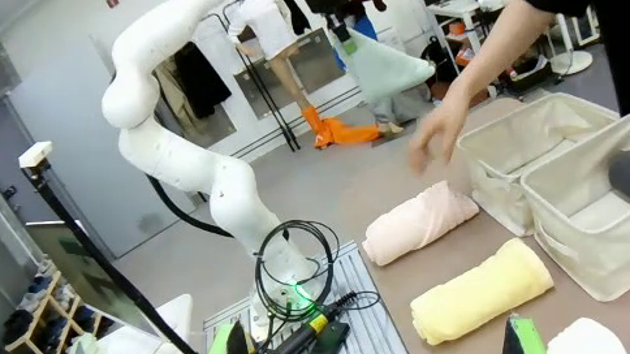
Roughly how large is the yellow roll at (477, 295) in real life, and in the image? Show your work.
Physical span ≈ 21.4 cm
Opposite edges: (419, 332), (538, 259)
Span in the image = √((538 - 419)² + (332 - 259)²) = 140 px
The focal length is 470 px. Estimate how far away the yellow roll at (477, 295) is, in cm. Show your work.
Distance = focal length · physical span / span in the image = 470 · 21.4 / 140 = 71.8 cm
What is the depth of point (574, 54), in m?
3.577
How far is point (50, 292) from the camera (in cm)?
242.1
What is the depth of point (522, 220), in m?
0.829
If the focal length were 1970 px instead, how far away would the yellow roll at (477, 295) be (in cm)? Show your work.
Distance = focal length · physical span / span in the image = 1970 · 21.4 / 140 = 301.1 cm
